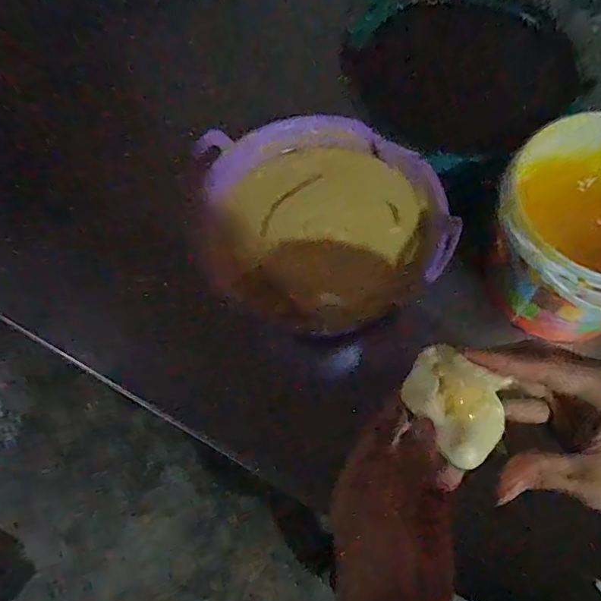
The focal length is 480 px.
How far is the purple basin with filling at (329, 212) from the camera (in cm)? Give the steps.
Edges: (199, 225), (463, 225)
Actual size ≈ 32.4 cm
Apparent size = 463 - 199 = 264 px
Depth = focal length · actual size / apparent size = 480 · 32.4 / 264 = 58.9 cm
